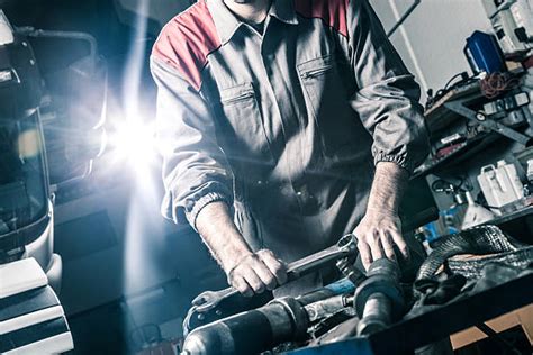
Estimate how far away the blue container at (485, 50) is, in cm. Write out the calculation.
Opposite edges: (473, 31), (492, 73)
True size ≈ 23.4 cm
Size in the image = √((492 - 473)² + (73 - 31)²) = 46 px
Focal length ≈ 490 px
Distance = focal length × true size / size in the image = 490 × 23.4 / 46 = 249.3 cm
